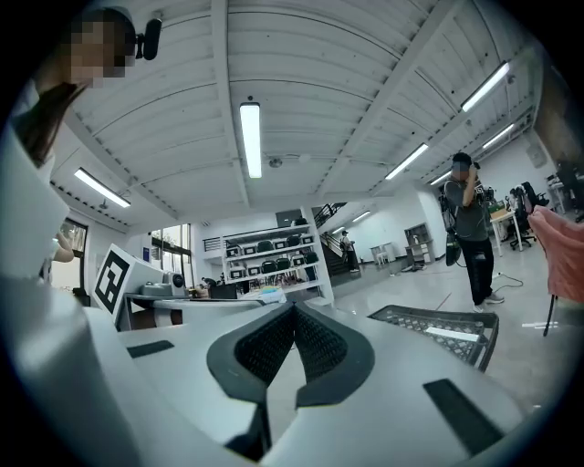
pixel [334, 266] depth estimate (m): 5.8
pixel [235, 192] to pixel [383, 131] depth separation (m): 1.1
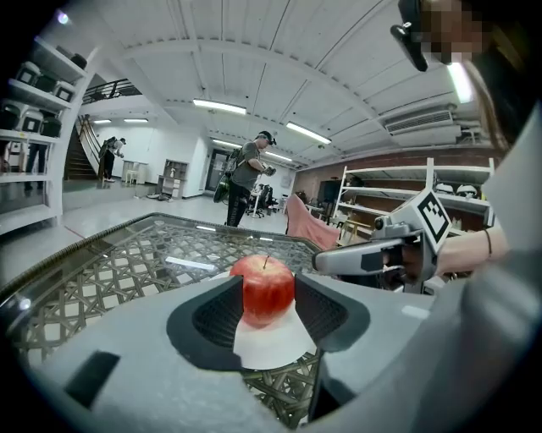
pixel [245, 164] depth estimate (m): 1.5
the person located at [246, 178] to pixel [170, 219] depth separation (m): 1.2
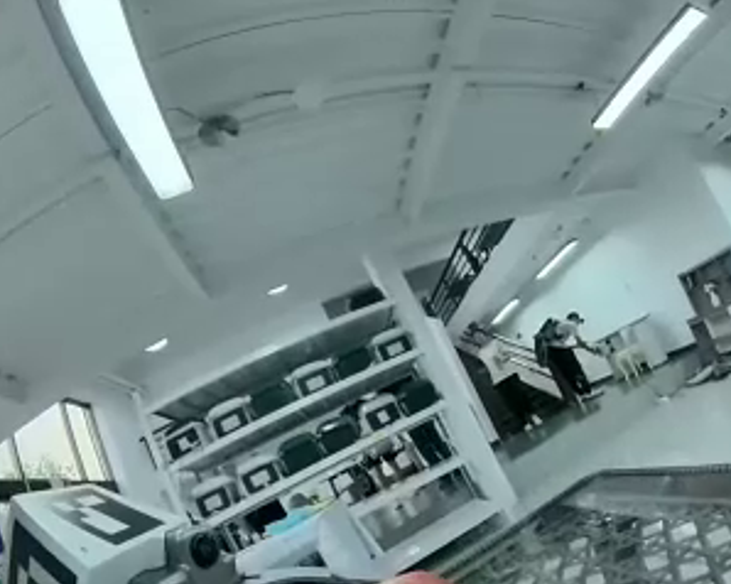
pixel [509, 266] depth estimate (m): 5.5
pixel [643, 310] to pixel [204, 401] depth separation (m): 1.7
